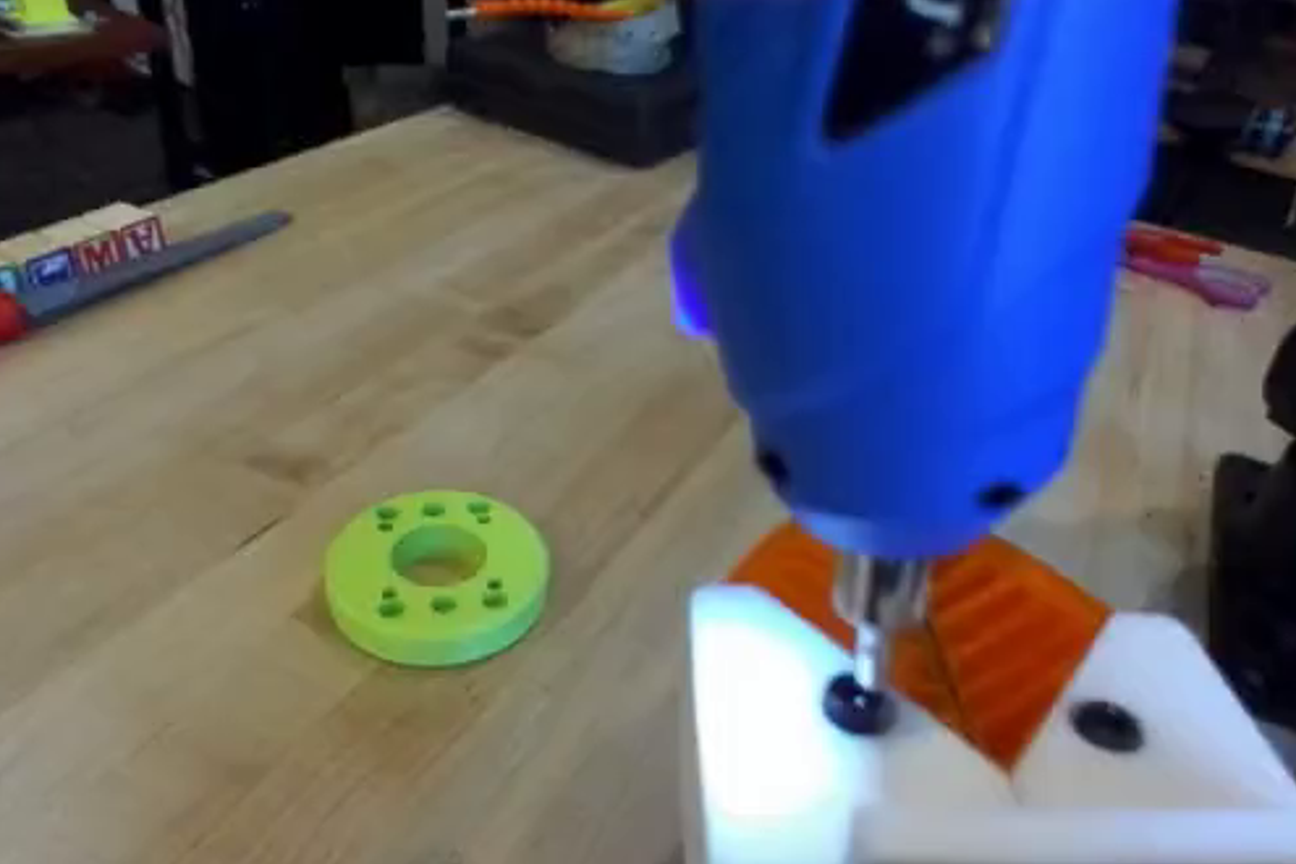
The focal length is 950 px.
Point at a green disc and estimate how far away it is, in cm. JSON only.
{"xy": [435, 566], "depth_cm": 39.9}
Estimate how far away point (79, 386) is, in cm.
48.3
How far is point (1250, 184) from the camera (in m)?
1.705
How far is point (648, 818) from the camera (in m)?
0.320
